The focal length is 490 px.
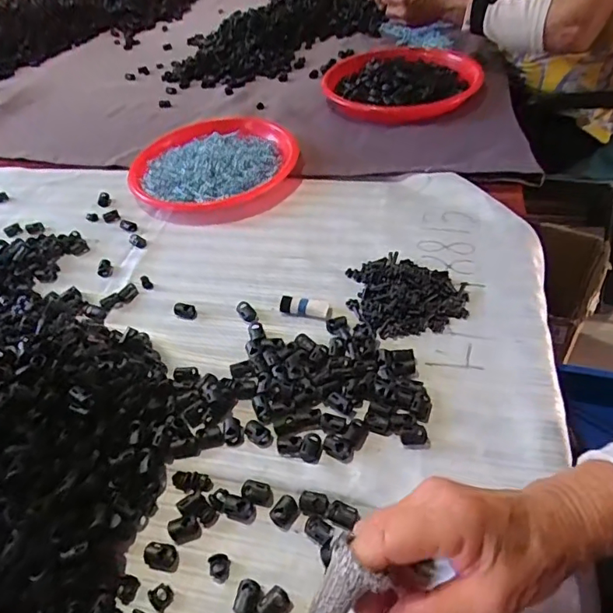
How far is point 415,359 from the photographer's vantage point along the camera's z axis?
0.420 meters

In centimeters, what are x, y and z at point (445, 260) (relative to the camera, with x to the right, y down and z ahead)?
(14.1, -4.6, 49.8)

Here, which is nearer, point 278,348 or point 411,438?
point 411,438

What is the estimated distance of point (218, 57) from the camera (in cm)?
87.7

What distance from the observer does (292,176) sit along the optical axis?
0.639 m

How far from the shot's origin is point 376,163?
0.599 metres

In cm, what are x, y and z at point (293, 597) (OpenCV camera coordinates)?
(-0.8, 18.5, 31.2)

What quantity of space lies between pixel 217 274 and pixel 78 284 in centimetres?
15.4

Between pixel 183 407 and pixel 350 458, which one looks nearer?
pixel 350 458

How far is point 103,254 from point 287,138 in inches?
11.11

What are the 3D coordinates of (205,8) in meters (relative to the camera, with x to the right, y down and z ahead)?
(-0.228, -0.675, 1.110)

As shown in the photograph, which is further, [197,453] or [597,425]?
[597,425]

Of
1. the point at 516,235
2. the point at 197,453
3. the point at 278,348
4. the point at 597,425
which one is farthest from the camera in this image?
the point at 597,425

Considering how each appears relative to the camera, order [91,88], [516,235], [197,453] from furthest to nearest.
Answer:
[91,88]
[516,235]
[197,453]

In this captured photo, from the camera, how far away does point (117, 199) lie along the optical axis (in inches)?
25.84

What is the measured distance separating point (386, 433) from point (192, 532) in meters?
0.157

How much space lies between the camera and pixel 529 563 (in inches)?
9.26

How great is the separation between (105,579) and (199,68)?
825mm

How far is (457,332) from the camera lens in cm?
43.9

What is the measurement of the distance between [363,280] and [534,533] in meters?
0.290

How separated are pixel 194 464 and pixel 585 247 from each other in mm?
696

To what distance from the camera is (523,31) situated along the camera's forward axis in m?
0.625

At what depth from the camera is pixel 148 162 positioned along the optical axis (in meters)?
0.673
